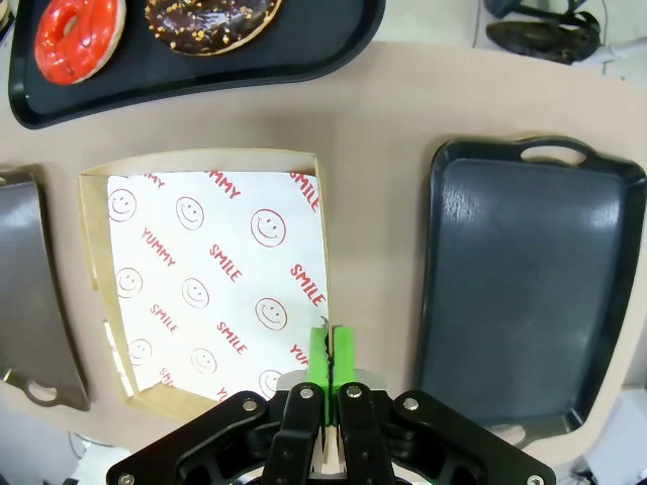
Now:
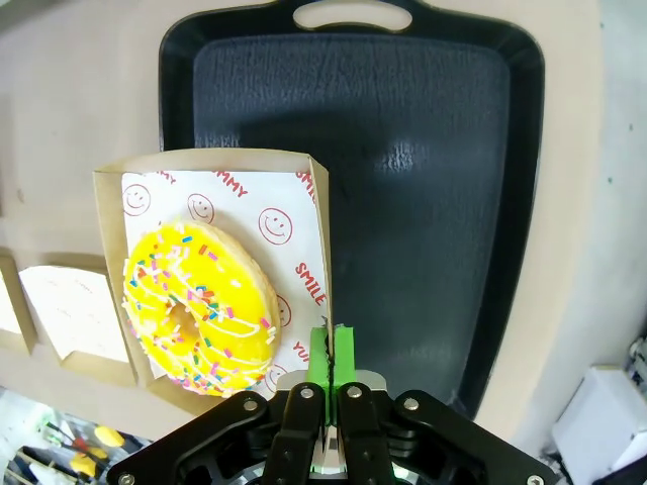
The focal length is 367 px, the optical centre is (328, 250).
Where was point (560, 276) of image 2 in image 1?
[641, 316]
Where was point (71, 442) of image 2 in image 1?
out of view
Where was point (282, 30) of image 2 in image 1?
[513, 160]
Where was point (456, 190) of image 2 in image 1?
[596, 268]
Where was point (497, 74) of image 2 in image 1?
[622, 192]
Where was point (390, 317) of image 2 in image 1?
[549, 354]
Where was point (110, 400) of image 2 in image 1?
hidden
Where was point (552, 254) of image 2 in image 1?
[638, 302]
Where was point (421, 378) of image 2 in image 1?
[557, 395]
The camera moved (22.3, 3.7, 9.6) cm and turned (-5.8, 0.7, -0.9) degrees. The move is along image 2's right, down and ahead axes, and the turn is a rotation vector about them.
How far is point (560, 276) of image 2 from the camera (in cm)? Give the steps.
In image 1: (641, 316)
Lens distortion: too large to triangulate
Depth by eye ≈ 30.4 cm
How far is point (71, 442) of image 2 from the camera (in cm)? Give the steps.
In image 1: out of view, so can't triangulate
Depth by eye ≈ 65.4 cm
